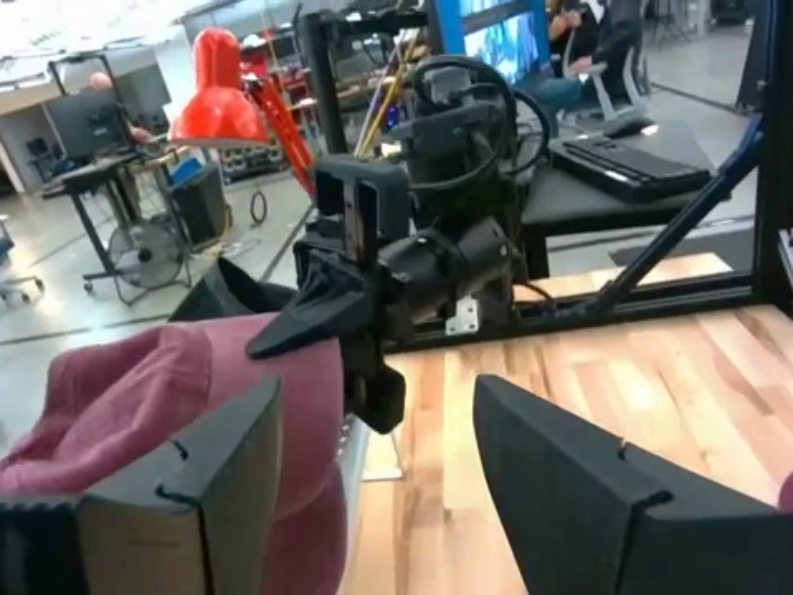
The arm's lateral step to align the jaws with the cloth at 132,387 is 11.8 cm to the left.
Moving straight along its axis, the tool tip reaches the level of the cloth at 132,387 after 16.0 cm.
